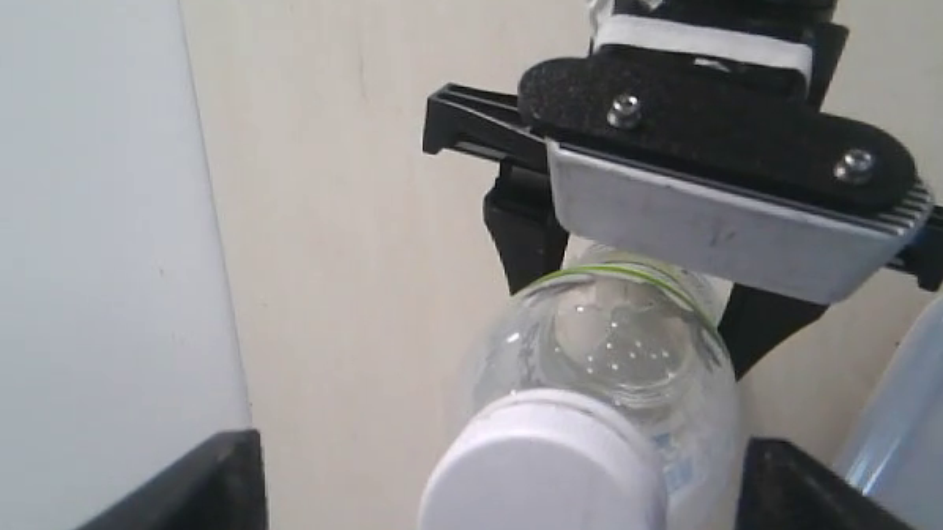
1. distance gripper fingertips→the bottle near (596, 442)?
1.5 centimetres
